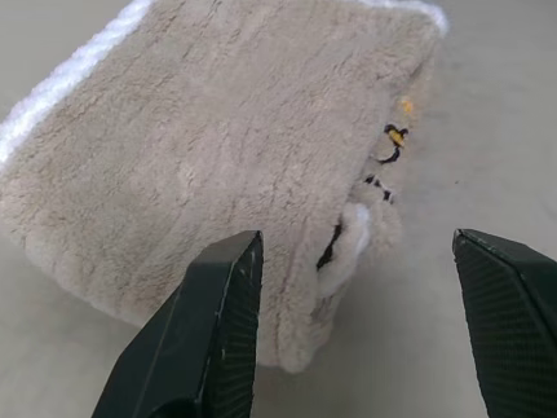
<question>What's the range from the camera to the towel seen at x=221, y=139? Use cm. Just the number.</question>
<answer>15.7</answer>
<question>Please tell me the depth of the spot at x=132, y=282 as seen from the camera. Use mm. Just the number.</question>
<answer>144</answer>
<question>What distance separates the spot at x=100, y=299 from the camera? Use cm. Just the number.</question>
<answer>14.5</answer>
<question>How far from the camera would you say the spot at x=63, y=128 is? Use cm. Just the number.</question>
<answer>14.8</answer>
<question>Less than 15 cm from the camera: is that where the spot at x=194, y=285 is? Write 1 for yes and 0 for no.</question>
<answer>1</answer>
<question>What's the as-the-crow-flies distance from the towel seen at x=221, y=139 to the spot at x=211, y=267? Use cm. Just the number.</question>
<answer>8.3</answer>
